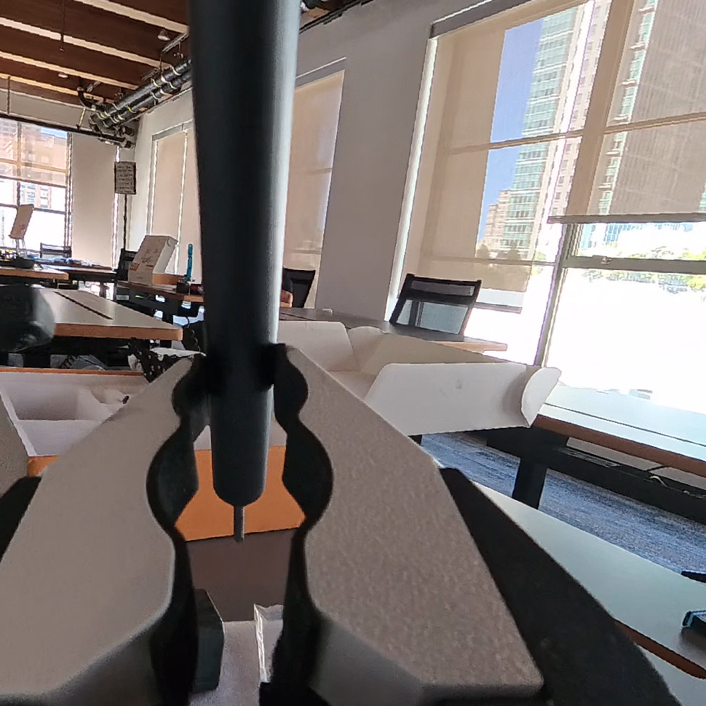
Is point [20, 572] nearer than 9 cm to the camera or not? Yes.
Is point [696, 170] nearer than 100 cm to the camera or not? No.
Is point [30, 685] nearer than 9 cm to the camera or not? Yes.
